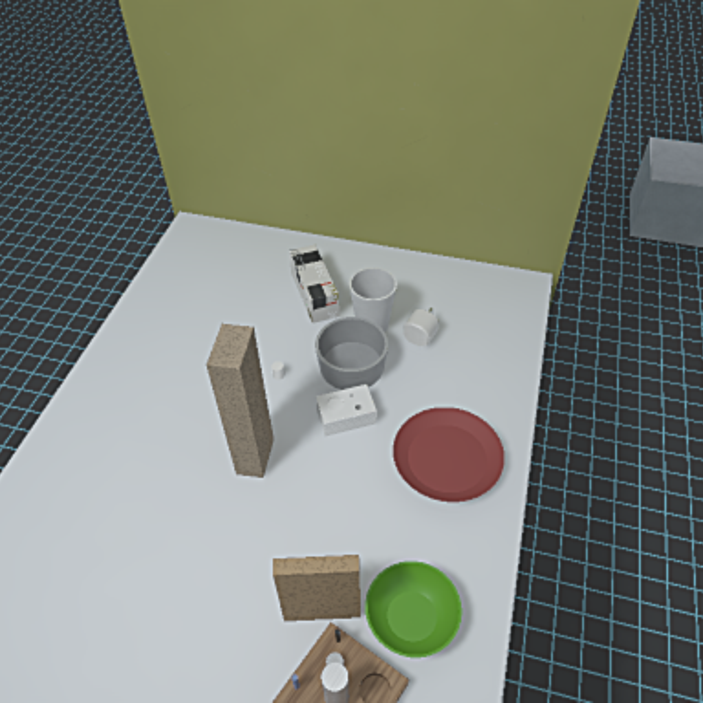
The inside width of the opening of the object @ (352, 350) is 91 millimeters.
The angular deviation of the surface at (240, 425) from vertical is 0 degrees.
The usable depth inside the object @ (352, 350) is 45 millimeters.
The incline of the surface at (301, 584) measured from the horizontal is 90 degrees.
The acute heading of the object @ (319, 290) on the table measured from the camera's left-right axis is 71 degrees.
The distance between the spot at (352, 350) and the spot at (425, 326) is 111 millimeters.
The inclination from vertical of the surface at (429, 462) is 90 degrees.
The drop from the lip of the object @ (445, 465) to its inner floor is 13 millimeters.
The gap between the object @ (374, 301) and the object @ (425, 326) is 25 millimeters.
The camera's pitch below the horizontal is 49 degrees.
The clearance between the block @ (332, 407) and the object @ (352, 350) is 11 millimeters.
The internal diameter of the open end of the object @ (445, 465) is 137 millimeters.
